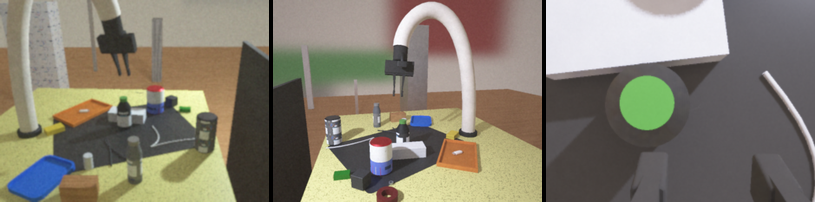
- So how far is the spot at pixel (657, 148) from the spot at pixel (561, 96) (centimeters)? Just the number.
= 9.4
- Which of the two, the bottle at (648, 105) or the spot at pixel (772, 48), is further from the camera?
= spot at pixel (772, 48)
- For the block at (629, 28) and the spot at pixel (642, 84), whose distance to the camera is larger?
= block at (629, 28)
- how far away is the spot at pixel (657, 148) from the camera in this shot
In centimeters, please. Just the number.
= 33.9
